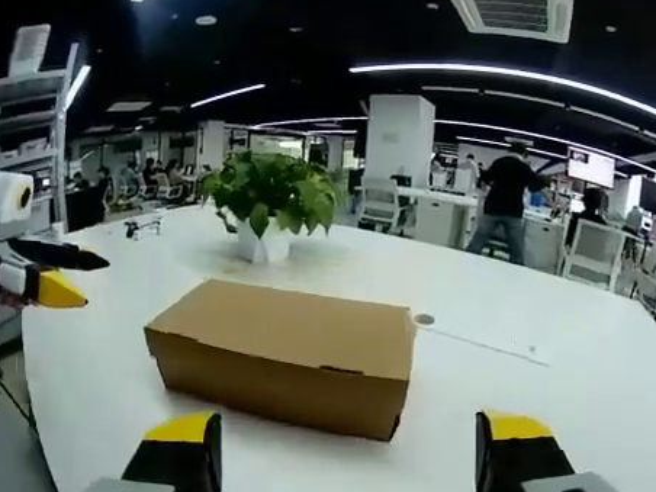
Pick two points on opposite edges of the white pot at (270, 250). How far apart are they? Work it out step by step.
Physical size ≈ 14.0 cm
Edge pixels: (238, 240), (289, 240)
Size in the image = 289 − 238 = 51 px
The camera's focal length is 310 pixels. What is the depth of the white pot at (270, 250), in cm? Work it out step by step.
Distance from the camera = focal length × physical size ÷ size in the image = 310 × 14.0 ÷ 51 = 85.1 cm
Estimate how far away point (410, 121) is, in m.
5.181
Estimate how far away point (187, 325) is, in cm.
31.2
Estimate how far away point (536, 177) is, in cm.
225.9
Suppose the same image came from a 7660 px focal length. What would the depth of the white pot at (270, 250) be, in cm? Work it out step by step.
Distance from the camera = focal length × physical size ÷ size in the image = 7660 × 14.0 ÷ 51 = 2102.7 cm
